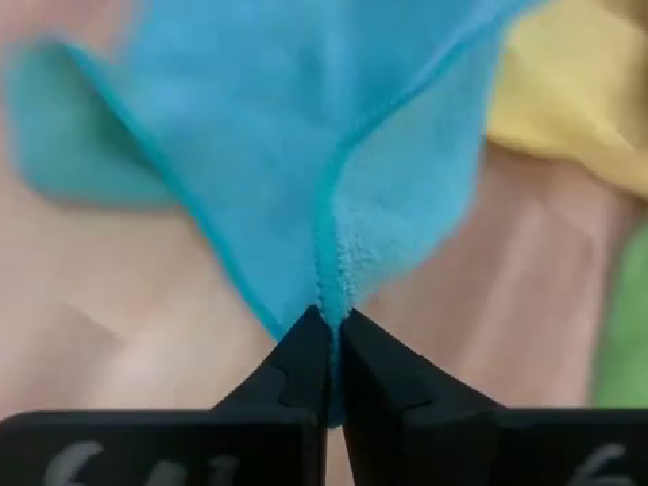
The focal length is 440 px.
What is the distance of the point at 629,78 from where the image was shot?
0.965 ft

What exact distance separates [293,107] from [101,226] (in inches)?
4.17

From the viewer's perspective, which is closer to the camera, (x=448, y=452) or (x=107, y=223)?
(x=448, y=452)

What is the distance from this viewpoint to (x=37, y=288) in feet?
0.559

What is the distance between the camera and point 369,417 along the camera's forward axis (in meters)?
0.072

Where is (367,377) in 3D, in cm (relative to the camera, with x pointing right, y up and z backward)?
(0.7, -2.2, -7.2)

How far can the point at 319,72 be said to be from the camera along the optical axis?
0.723 ft

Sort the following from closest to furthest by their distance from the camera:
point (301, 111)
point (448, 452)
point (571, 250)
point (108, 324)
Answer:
point (448, 452), point (108, 324), point (301, 111), point (571, 250)

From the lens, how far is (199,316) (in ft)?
0.606

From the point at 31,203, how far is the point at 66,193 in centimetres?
1.5

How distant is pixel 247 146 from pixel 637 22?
295 millimetres

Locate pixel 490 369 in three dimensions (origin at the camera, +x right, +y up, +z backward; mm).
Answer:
(79, -60, -214)

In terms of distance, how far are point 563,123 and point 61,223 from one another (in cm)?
27.1

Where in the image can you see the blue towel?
(326, 300)

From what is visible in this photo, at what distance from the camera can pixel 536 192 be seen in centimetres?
25.6

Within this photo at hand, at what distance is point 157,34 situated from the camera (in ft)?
0.716

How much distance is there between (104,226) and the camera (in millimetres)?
186
